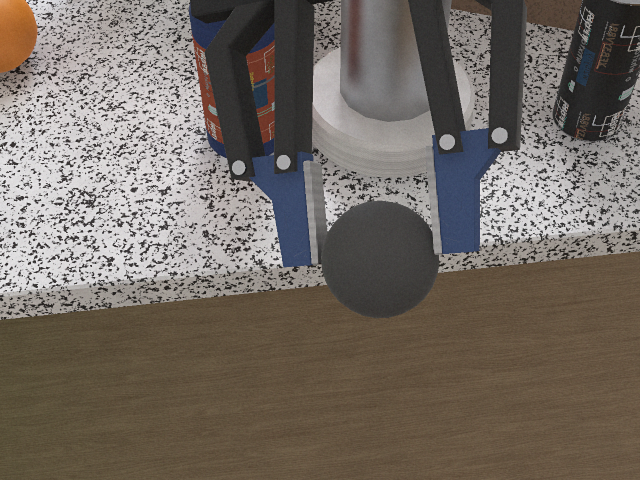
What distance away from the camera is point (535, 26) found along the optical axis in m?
0.771

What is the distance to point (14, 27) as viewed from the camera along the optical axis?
2.285ft

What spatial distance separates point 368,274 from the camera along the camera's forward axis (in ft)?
0.824

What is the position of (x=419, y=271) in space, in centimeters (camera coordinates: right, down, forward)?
(2.9, 0.9, 25.4)

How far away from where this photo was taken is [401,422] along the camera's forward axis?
152.3 centimetres

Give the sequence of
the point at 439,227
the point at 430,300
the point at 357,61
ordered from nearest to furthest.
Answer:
1. the point at 439,227
2. the point at 357,61
3. the point at 430,300

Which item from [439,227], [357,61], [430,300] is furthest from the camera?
[430,300]

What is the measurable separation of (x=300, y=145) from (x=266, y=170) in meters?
0.013

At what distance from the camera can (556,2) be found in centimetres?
75.1

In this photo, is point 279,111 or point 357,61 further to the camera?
point 357,61

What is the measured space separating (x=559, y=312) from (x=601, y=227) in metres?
1.084

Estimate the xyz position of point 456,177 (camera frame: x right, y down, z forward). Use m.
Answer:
(0.040, -0.018, 0.255)

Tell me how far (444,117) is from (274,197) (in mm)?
58

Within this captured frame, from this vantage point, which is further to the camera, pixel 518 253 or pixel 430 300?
pixel 430 300

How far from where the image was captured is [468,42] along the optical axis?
758 millimetres

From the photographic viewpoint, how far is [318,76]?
0.677 meters

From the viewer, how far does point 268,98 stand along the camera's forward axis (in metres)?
0.631

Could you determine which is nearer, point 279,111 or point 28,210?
point 279,111

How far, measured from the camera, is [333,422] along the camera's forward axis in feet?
5.001

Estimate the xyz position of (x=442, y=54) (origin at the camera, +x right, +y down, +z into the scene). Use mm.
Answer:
(36, -54, 253)

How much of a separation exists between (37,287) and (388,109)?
276mm

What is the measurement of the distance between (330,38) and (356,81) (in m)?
0.147

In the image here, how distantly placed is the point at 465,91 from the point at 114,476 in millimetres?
1051
